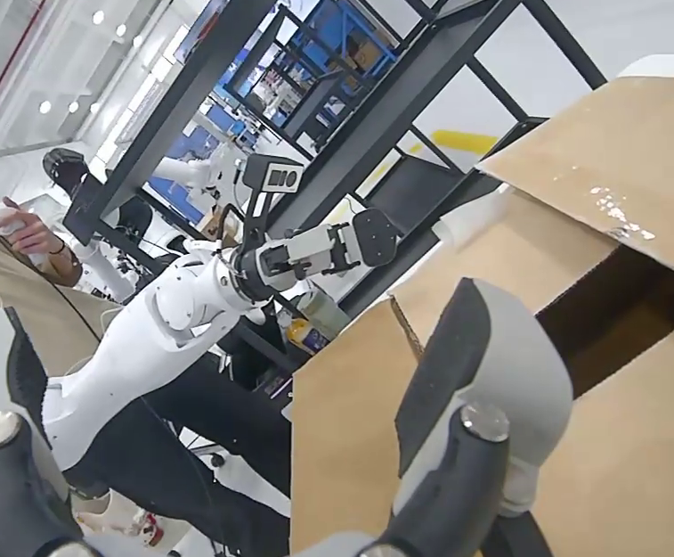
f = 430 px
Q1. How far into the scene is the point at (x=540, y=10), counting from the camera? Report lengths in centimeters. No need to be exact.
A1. It's about 70 centimeters away.

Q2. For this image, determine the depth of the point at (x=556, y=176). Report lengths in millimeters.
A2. Around 289 millimeters.

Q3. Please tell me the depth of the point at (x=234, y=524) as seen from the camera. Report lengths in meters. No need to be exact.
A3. Roughly 0.84 meters.

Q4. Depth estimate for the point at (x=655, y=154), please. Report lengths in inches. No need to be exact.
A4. About 10 inches from the camera.

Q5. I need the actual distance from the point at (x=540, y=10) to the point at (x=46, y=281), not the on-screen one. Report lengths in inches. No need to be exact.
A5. Approximately 39 inches.

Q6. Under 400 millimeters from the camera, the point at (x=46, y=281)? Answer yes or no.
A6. no

